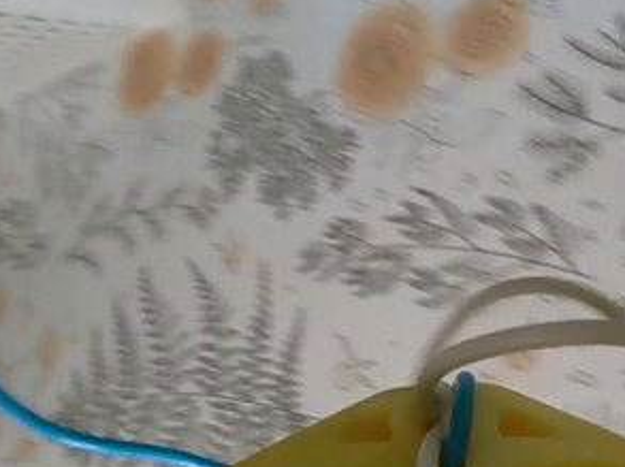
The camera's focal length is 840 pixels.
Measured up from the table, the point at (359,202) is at 0.0 cm.
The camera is 20.0 cm above the table.
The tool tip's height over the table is 12.0 cm.
